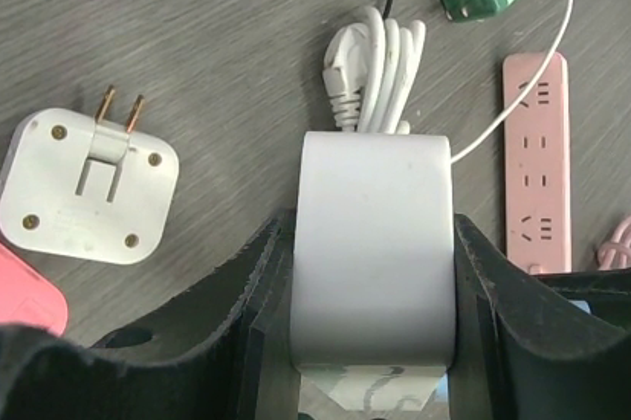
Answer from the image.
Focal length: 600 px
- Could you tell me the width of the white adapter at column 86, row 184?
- Edge to edge, the white adapter at column 86, row 184 spans 6.6 centimeters.
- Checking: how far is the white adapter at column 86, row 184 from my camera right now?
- Looking through the camera, the white adapter at column 86, row 184 is about 24.2 centimeters away.
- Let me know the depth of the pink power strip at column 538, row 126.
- From the viewpoint of this photo, the pink power strip at column 538, row 126 is 43.6 centimeters away.
